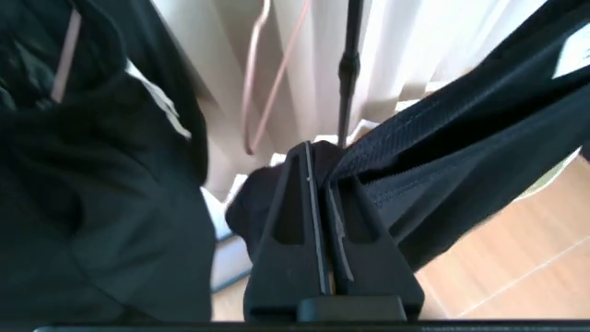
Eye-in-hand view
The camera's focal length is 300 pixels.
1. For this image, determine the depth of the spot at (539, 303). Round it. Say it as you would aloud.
One hundred two centimetres.
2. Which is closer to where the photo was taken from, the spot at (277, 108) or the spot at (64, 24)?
The spot at (64, 24).
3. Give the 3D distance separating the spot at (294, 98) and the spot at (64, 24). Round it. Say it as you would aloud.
Sixty-six centimetres.
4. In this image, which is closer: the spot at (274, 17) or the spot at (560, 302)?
The spot at (274, 17).
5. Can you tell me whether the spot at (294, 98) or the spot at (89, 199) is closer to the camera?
The spot at (89, 199).
